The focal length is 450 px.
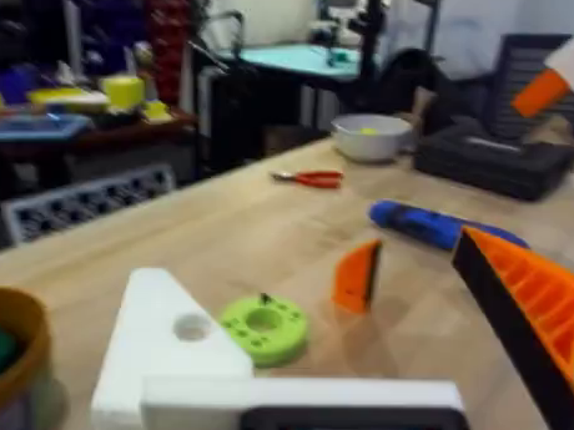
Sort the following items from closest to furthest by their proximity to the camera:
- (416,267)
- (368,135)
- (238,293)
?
(238,293) → (416,267) → (368,135)

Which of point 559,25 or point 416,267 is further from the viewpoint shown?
point 559,25

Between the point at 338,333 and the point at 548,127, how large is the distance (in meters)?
1.234

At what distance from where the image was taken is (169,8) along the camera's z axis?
3130mm

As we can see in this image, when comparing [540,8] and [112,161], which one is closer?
[540,8]

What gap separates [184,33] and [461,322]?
3.301m

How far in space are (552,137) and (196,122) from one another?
3.787ft

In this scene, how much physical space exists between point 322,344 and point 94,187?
1.403m

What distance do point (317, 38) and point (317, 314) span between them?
3.067 meters

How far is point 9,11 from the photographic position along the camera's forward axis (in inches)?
108.10

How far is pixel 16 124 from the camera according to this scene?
1.436m

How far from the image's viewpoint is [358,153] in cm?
91.9

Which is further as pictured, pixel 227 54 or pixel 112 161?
pixel 112 161

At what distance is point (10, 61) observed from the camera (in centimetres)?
281.9

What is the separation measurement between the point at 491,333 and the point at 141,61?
166.6 centimetres

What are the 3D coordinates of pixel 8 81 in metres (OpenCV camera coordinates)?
(-1.159, -0.556, 1.801)

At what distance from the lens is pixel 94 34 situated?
9.695 ft

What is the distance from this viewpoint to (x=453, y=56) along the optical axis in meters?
2.570

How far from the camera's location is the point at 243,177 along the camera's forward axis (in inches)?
33.77

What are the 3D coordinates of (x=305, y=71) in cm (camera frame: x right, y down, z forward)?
(8.3, -68.2, 218.1)

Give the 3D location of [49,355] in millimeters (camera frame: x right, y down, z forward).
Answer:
(-176, 105, 323)

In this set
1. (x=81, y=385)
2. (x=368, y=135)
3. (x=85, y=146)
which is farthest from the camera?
(x=85, y=146)

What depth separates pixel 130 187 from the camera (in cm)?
170.8
